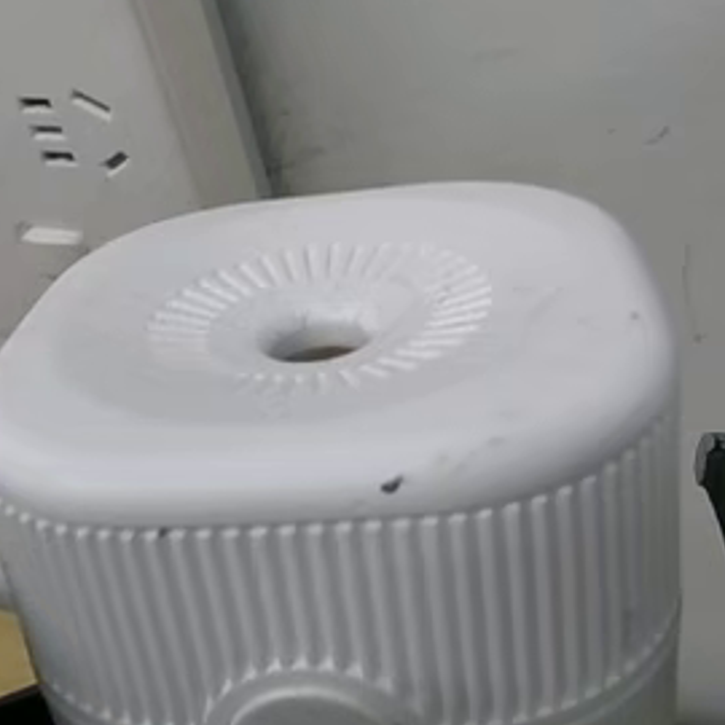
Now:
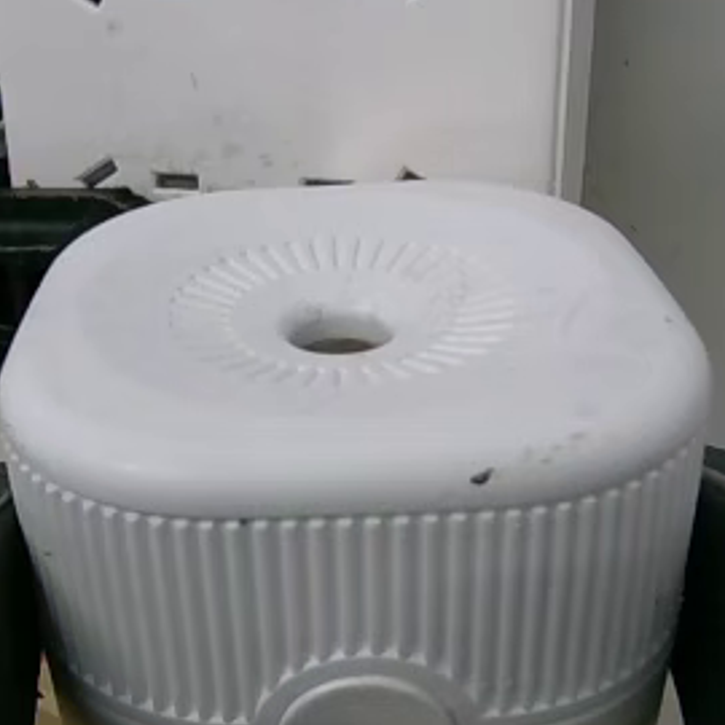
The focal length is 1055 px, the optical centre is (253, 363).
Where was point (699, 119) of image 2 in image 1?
[362, 10]
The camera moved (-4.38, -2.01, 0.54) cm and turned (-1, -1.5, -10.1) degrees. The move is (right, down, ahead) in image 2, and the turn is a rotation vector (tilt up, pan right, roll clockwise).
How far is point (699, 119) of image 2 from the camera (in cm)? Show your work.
Same point in image 1: (362, 10)
Lens distortion: small
With the camera's turn undone = (362, 10) rotated by (1, 1.5, 10.1) degrees = (453, 15)
Parallax in x = 453 - 699 = -246 px
Pixels from centre = 453 - 253 = 200 px
Depth = (focal length · move right - pixels from centre · move ahead) / parallax = (1055 · (-4.38) - 200 · 0.54) / (-246) = (-4620.9 - 108) / (-246) = -4728.9 / (-246) = 19.2 cm
